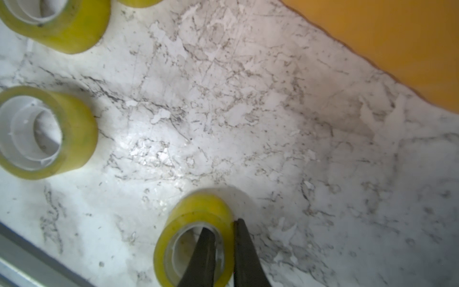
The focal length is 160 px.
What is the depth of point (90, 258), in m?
0.10
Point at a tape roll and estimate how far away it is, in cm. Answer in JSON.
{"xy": [48, 127], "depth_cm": 10.0}
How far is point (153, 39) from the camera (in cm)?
9.6
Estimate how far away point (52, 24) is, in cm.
8.0
